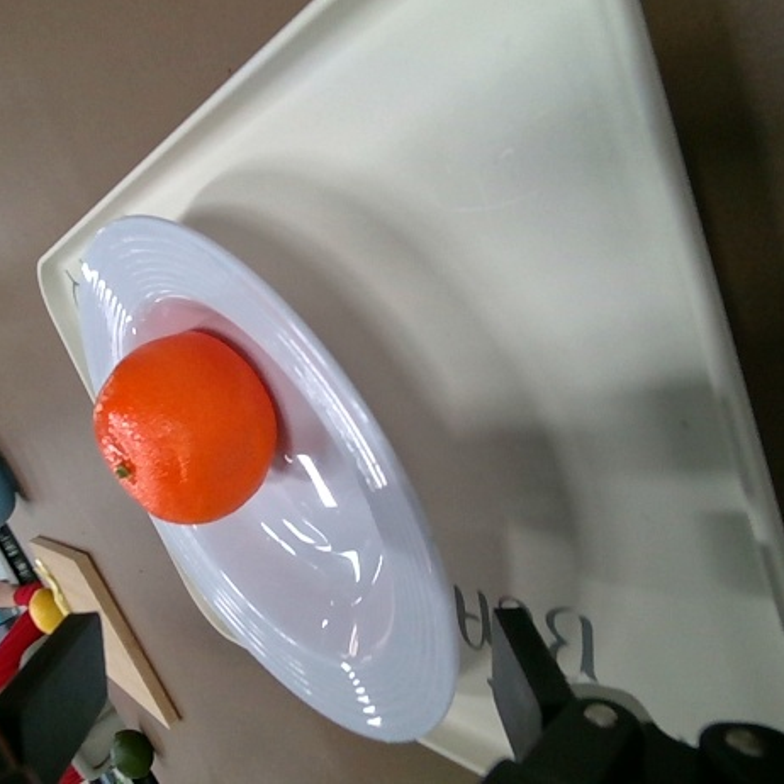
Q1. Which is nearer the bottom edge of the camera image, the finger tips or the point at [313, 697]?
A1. the point at [313, 697]

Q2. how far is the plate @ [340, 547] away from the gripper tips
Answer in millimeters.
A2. 118 millimeters

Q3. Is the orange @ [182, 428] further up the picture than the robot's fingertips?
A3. yes

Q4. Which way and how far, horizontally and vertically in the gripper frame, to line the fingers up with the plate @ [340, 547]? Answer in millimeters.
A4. 10 millimeters to the right, 25 millimeters down

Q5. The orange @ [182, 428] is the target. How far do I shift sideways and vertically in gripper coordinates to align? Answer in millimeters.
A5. 44 millimeters to the left, 35 millimeters up

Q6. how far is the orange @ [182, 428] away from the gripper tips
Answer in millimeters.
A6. 88 millimeters

